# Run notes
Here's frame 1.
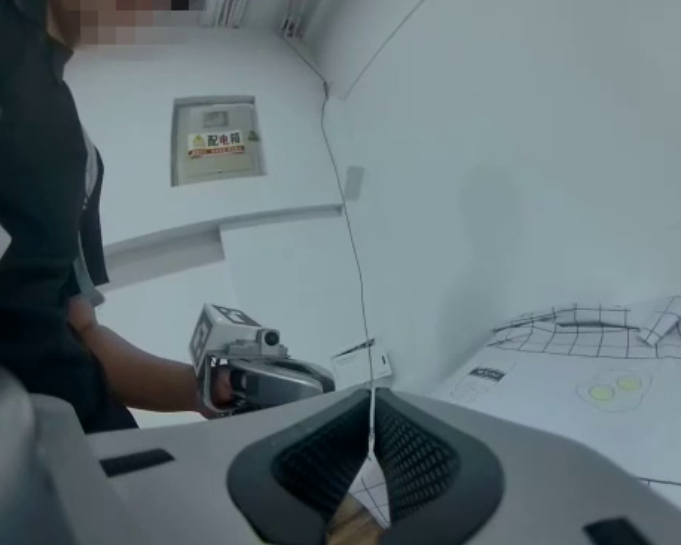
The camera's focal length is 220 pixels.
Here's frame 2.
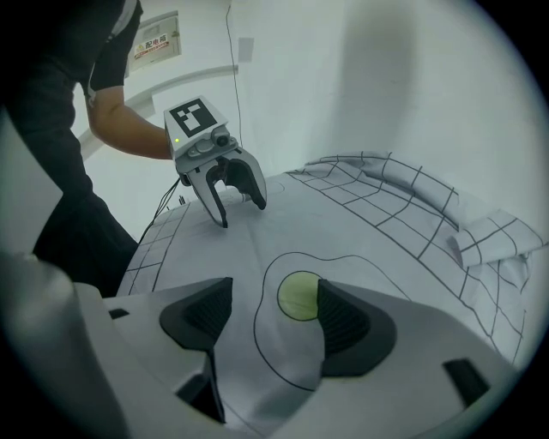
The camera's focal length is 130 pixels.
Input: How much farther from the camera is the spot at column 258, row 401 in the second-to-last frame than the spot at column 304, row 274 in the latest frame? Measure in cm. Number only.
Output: 5.9
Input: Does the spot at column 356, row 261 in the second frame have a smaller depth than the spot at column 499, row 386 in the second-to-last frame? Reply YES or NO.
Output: YES
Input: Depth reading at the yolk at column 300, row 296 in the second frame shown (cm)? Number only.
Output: 10.4
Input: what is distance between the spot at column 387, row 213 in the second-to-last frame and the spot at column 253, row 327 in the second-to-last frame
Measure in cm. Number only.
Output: 95.7
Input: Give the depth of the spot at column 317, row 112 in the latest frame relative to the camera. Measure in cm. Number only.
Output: 38.9
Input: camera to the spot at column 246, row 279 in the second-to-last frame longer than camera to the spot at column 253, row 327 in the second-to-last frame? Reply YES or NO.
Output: YES
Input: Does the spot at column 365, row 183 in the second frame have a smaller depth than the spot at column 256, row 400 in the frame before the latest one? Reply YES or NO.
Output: NO
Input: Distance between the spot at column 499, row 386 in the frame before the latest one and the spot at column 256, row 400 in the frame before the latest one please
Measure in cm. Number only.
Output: 47.2
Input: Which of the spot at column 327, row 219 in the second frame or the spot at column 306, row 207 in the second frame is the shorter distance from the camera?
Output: spot at column 327, row 219 in the second frame
